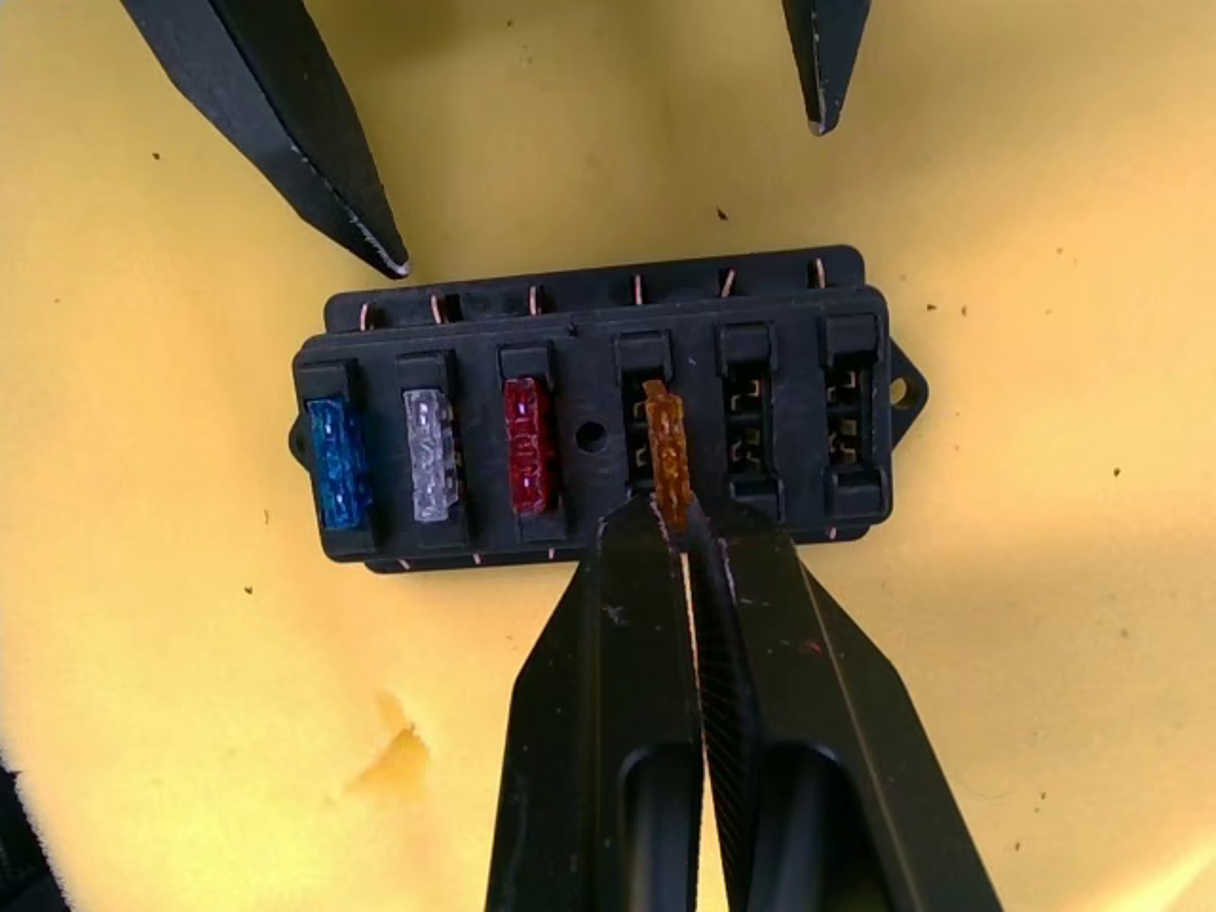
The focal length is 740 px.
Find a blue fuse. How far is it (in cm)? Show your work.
Pixel: (339, 460)
Endpoints: (331, 397), (348, 529)
Apparent size = √((348 - 331)² + (529 - 397)²) = 133 px
Physical size ≈ 2.0 cm
Distance = focal length × physical size / apparent size = 740 × 2.0 / 133 = 11.1 cm
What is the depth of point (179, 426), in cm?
14.0
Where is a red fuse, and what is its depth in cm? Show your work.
Pixel: (525, 398)
Endpoints: (526, 379), (536, 513)
Apparent size = √((536 - 526)² + (513 - 379)²) = 134 px
Physical size ≈ 1.9 cm
Distance = focal length × physical size / apparent size = 740 × 1.9 / 134 = 10.5 cm
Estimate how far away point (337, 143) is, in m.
0.11
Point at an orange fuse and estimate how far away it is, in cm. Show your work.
Pixel: (665, 407)
Endpoints: (661, 383), (677, 528)
Apparent size = √((677 - 661)² + (528 - 383)²) = 146 px
Physical size ≈ 2.1 cm
Distance = focal length × physical size / apparent size = 740 × 2.1 / 146 = 10.6 cm
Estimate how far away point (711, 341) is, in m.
0.11
